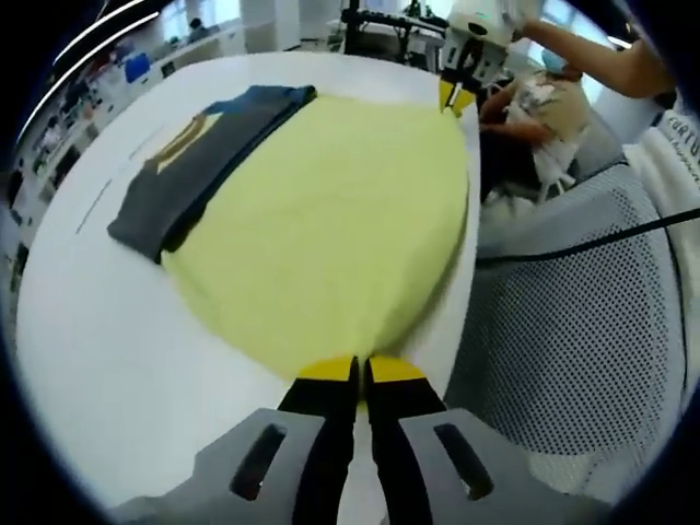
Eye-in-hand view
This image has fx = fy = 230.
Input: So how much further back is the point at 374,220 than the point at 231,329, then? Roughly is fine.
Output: Around 0.05 m deeper.
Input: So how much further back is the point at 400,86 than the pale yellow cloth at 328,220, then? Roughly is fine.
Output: Around 0.16 m deeper.
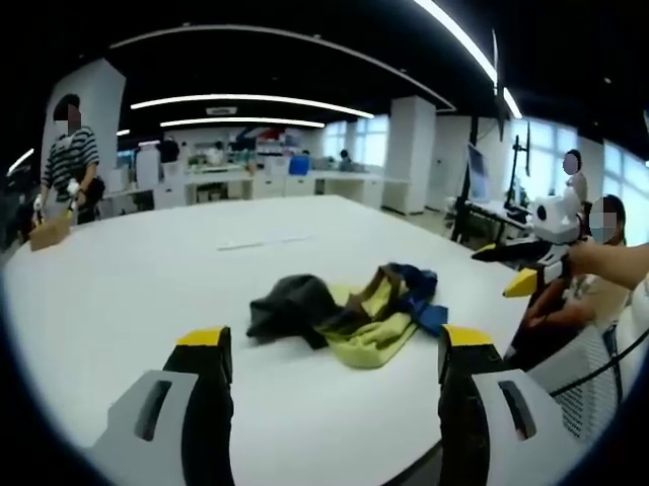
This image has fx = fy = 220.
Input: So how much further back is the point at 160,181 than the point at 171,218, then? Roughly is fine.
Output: Around 0.98 m deeper.
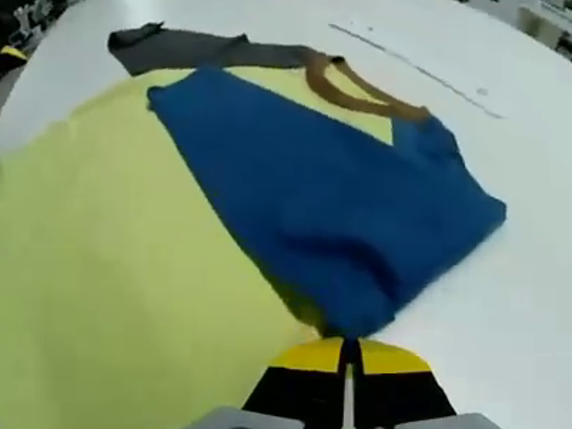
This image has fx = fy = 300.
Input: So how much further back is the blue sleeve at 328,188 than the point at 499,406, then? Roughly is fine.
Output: Around 0.08 m deeper.
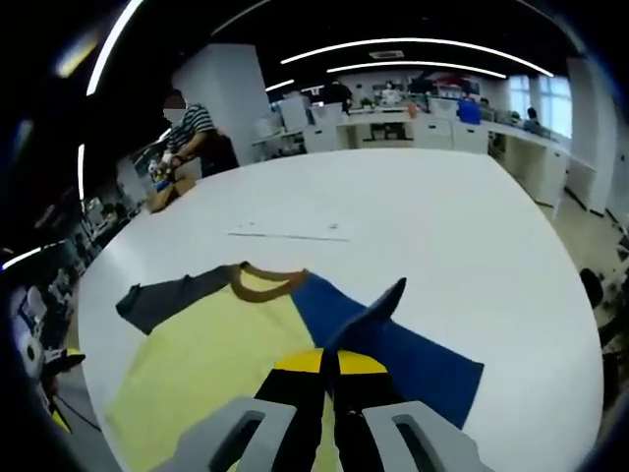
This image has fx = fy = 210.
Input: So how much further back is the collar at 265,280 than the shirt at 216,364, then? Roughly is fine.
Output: Around 0.09 m deeper.
